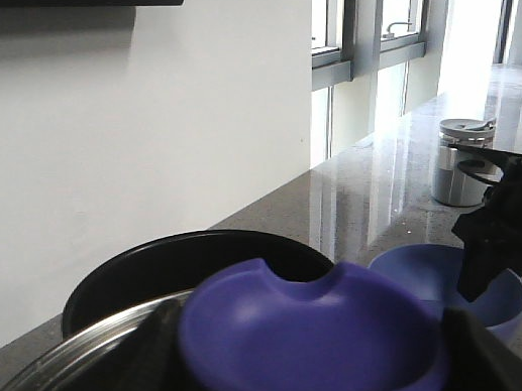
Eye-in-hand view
Give the lateral move that would center the gripper on the bowl at (331, 359). (in mm)
right: 3
i need the depth for the bowl at (331, 359)
(in mm) Digits only.
102
